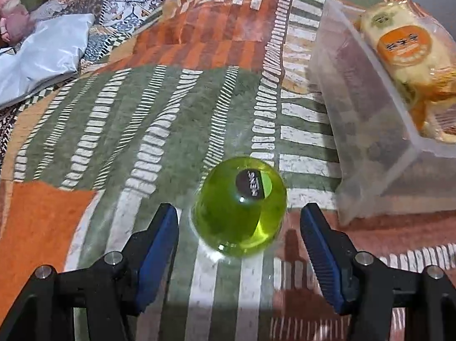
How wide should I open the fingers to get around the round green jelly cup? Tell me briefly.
That'd be about 0.044m.
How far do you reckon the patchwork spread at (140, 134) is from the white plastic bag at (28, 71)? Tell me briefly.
Somewhere around 0.432m.
